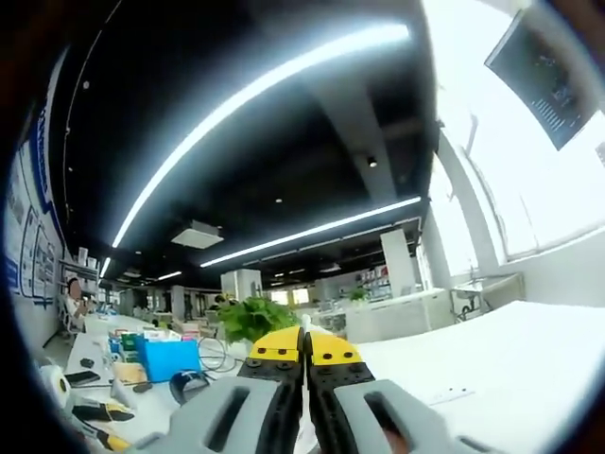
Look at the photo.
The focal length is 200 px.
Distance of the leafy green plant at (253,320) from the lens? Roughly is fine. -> 0.7m
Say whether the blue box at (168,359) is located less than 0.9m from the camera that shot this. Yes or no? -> yes
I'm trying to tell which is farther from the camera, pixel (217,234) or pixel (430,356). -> pixel (217,234)
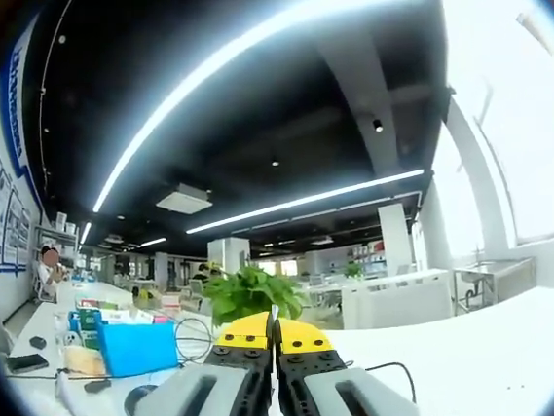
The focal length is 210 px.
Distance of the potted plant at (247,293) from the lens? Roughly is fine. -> 0.6m
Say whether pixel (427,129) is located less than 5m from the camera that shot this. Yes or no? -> yes
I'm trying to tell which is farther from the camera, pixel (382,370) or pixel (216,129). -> pixel (216,129)
